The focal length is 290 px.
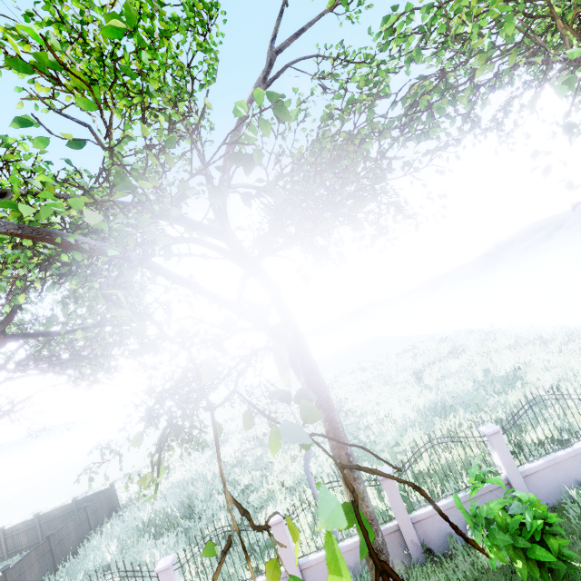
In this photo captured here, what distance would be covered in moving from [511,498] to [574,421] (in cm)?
651

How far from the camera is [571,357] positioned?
16.2m

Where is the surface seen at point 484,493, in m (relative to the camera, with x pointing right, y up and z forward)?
(5.39, -5.65, 8.09)

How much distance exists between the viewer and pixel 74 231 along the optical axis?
4383mm

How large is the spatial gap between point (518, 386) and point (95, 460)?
64346 millimetres

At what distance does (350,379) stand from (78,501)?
25578 mm

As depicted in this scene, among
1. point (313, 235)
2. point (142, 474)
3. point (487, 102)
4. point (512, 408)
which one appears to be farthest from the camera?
point (142, 474)

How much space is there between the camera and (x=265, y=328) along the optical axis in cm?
86

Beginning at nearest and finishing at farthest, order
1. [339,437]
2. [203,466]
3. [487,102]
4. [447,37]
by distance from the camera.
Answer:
1. [447,37]
2. [487,102]
3. [339,437]
4. [203,466]

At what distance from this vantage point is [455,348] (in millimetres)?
27812

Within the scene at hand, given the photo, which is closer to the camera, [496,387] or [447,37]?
[447,37]

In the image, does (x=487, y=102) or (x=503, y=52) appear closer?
(x=503, y=52)

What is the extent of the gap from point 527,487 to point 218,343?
36.2 ft

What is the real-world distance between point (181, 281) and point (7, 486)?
97.7 m

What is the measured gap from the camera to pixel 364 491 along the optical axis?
7078mm

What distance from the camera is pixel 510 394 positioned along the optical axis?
1366cm

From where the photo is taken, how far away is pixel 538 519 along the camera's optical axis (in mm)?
6145

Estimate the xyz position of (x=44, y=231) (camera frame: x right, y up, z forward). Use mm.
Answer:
(-2678, 636, 3156)

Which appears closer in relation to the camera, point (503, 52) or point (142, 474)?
point (503, 52)

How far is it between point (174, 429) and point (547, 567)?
29.3 feet

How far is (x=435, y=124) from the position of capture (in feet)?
18.9

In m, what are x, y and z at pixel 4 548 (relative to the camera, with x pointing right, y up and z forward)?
(-19.40, -17.49, 19.67)

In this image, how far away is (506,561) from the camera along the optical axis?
568cm
